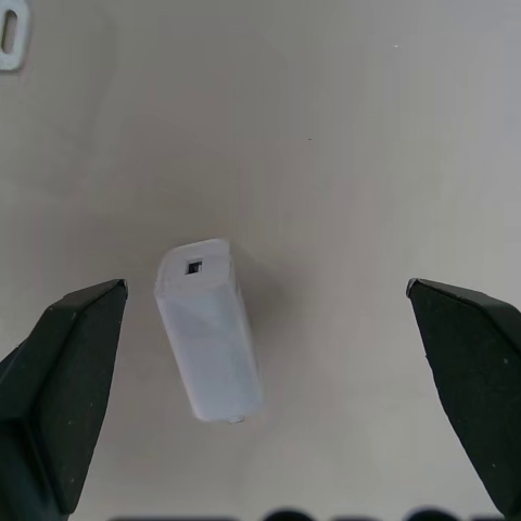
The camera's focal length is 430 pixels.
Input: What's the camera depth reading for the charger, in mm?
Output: 122
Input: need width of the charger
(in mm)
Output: 23
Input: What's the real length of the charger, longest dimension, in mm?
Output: 58
